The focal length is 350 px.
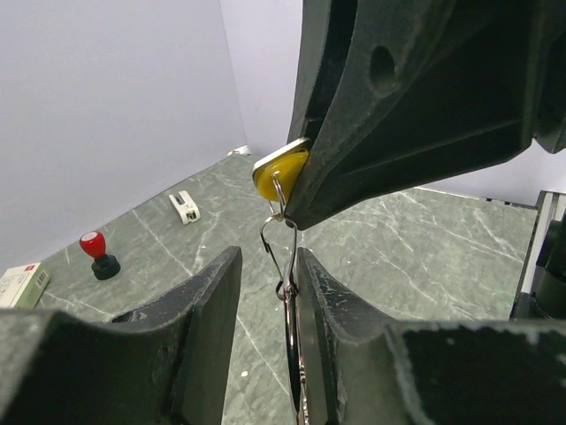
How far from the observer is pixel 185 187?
81.4 centimetres

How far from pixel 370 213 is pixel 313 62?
1.814ft

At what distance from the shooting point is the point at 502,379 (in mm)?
30

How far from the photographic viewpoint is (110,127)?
69.7cm

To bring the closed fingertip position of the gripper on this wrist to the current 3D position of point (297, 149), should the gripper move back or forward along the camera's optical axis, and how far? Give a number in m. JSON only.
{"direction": "back", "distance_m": 0.046}

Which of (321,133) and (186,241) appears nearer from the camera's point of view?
(321,133)

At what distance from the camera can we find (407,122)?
0.087m

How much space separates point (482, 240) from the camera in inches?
20.52

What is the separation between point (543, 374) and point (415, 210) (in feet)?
2.036

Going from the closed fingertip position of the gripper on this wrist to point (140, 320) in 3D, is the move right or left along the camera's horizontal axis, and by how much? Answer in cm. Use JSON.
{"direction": "left", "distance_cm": 3.0}

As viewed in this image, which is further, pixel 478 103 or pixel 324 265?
pixel 324 265

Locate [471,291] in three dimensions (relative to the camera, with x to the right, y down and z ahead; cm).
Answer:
(24.4, 9.9, 44.2)

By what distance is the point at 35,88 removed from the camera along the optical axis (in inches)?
22.77

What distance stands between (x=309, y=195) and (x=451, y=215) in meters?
0.553

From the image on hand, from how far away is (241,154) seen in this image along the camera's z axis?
0.943 m

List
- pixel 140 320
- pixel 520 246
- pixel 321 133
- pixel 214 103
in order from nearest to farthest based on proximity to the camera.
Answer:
pixel 140 320
pixel 321 133
pixel 520 246
pixel 214 103

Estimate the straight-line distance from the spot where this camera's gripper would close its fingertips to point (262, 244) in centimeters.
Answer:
43.9

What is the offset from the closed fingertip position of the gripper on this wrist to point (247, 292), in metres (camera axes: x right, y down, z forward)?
(-0.051, 0.092, 0.346)

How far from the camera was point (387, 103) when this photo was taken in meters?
0.067

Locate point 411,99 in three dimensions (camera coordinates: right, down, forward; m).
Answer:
(0.031, -0.027, 0.082)

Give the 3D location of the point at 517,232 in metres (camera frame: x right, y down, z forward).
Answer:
(0.362, 0.027, 0.526)

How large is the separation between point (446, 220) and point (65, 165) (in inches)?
27.49

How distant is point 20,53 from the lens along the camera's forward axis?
0.550 m

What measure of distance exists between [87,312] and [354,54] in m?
0.555

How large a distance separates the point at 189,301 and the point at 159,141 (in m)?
0.779

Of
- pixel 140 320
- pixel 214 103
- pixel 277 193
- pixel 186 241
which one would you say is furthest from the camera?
pixel 214 103

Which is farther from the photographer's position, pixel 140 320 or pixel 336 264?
pixel 336 264
